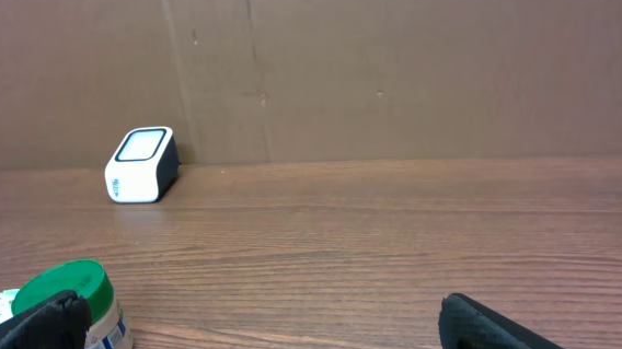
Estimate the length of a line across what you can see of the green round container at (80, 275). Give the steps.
Real size ~ 6.8 cm
Opposite edges: (26, 284), (113, 295)
Size in the image = sqrt((113 - 26)**2 + (295 - 284)**2) = 88 px
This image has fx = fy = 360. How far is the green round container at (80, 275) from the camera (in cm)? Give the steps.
Distance = focal length * real size / size in the image = 360 * 6.8 / 88 = 27.8 cm
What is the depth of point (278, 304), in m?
0.340
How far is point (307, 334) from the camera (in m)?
0.306
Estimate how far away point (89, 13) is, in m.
0.609
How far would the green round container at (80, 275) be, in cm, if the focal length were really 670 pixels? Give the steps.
Distance = focal length * real size / size in the image = 670 * 6.8 / 88 = 51.8 cm
